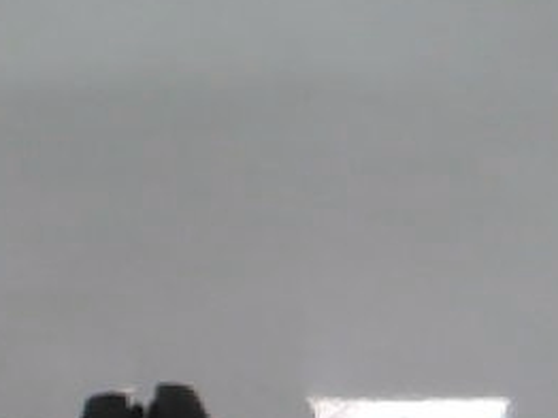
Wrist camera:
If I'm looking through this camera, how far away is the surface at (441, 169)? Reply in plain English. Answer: Along the camera's viewing axis, the surface at (441, 169) is 228mm out.
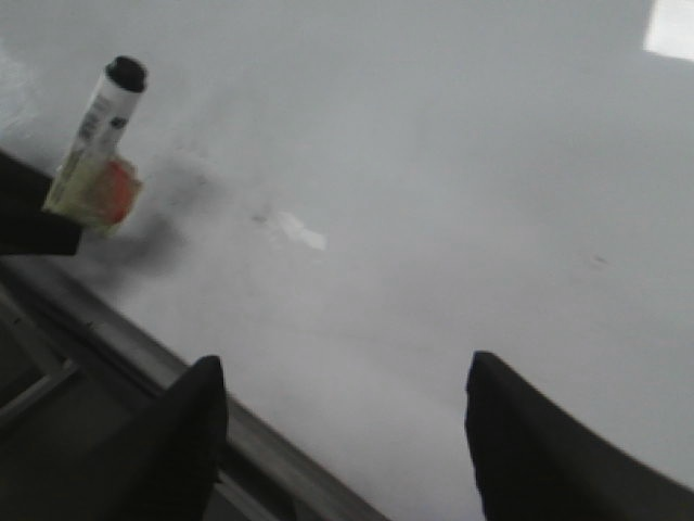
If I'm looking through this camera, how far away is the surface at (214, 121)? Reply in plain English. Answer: Along the camera's viewing axis, the surface at (214, 121) is 279mm out.
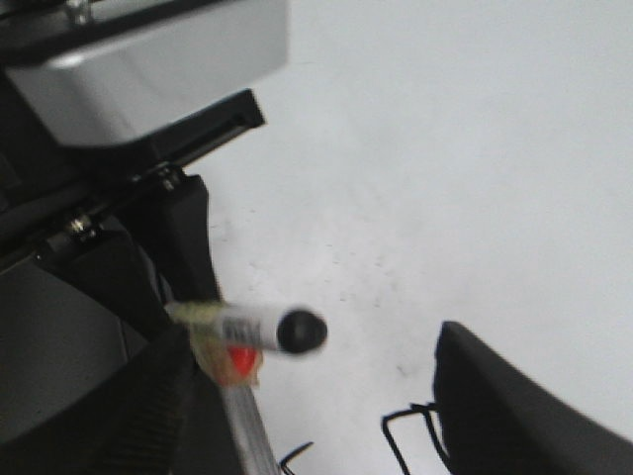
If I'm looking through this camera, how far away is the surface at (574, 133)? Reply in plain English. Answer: Along the camera's viewing axis, the surface at (574, 133) is 311mm out.
